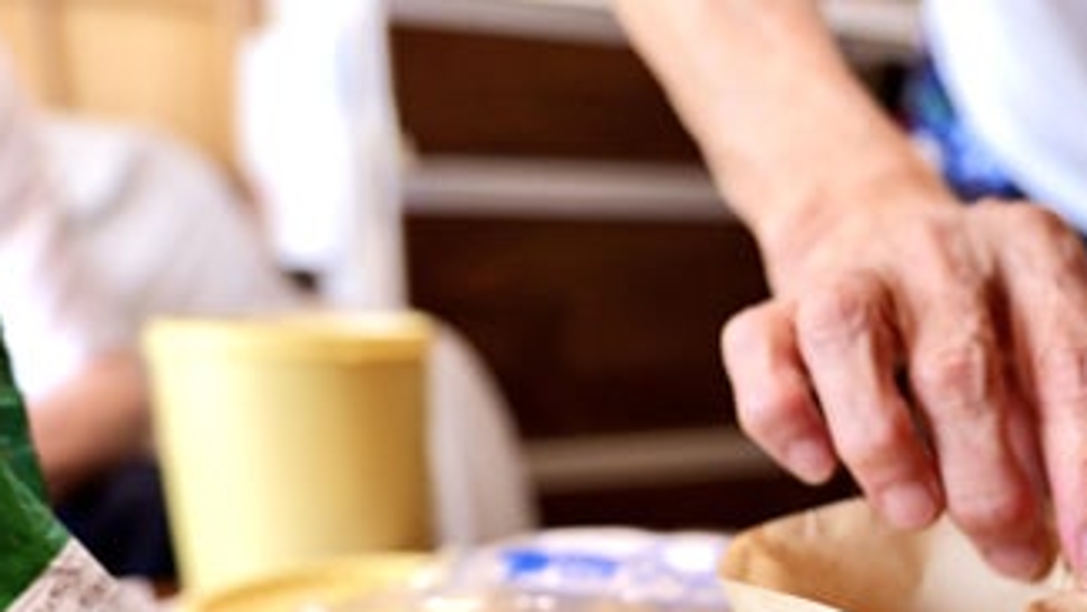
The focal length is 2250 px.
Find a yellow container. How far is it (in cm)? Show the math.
Position in the image: (289, 439)
Edge pixels: (162, 473), (423, 402)
Span in pixels = √((423 − 162)² + (473 − 402)²) = 270 px
Real span ≈ 11.2 cm
Distance = focal length × real span ÷ span in pixels = 2250 × 11.2 ÷ 270 = 93.3 cm
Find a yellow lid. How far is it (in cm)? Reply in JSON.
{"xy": [279, 610], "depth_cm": 81.7}
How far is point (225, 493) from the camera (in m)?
0.938
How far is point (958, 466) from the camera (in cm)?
62.2
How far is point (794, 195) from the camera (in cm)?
72.2
